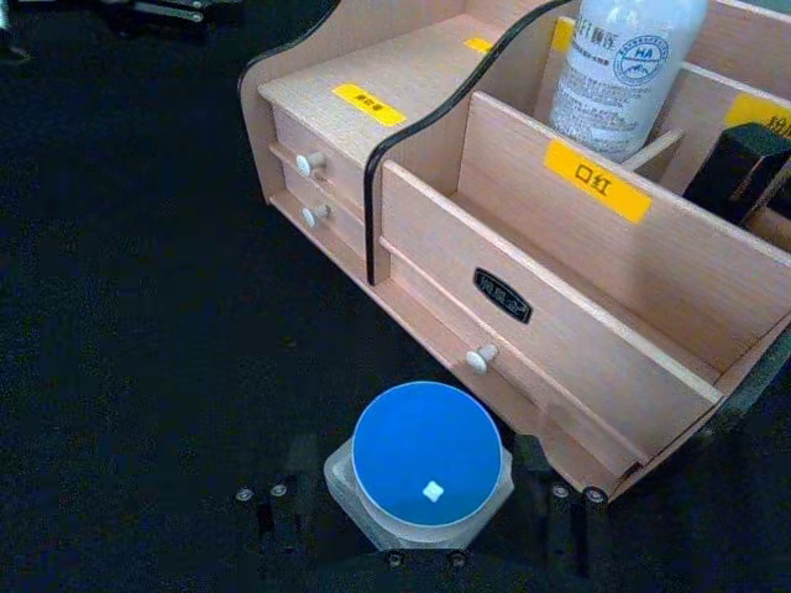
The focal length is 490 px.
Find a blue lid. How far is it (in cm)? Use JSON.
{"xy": [427, 450], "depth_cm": 17.2}
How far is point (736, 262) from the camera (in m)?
0.17
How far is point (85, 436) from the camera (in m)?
0.23
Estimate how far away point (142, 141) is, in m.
0.38
